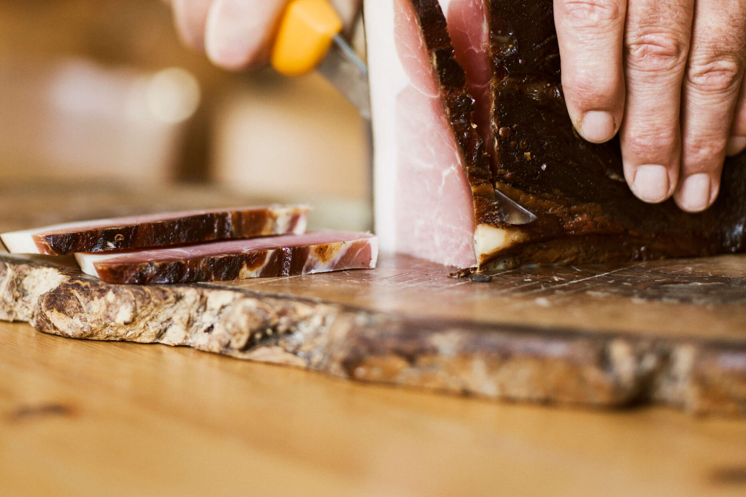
Prompt: how far between the slice of cured meat at (160, 230) and the knife at (341, 65)
Use a full sentence.
Response: The vector from the slice of cured meat at (160, 230) to the knife at (341, 65) has a length of 9.7 cm.

Prompt: how far between the surface at (52, 241) and the surface at (577, 157)
Use a full sentence.
Response: The vector from the surface at (52, 241) to the surface at (577, 157) has a length of 13.7 cm.

Prompt: how far between the surface at (165, 292) and the surface at (710, 61)
Use a full sentence.
Response: The vector from the surface at (165, 292) to the surface at (710, 61) has a length of 14.7 cm.

Prompt: Give me the depth of the knife at (341, 65). Use a full sentence.
Response: Measured from the camera, the knife at (341, 65) is 43.9 cm away.

